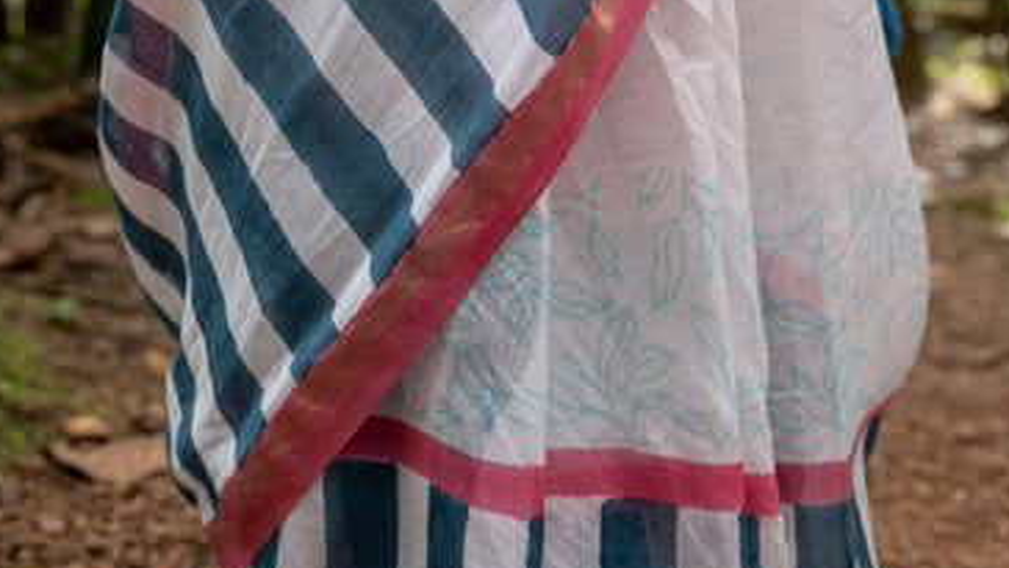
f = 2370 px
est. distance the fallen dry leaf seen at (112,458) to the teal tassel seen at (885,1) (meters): 0.79
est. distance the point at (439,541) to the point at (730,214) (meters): 0.22
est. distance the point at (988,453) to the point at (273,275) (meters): 1.06
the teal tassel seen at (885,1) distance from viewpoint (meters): 1.40
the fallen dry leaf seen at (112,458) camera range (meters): 1.87
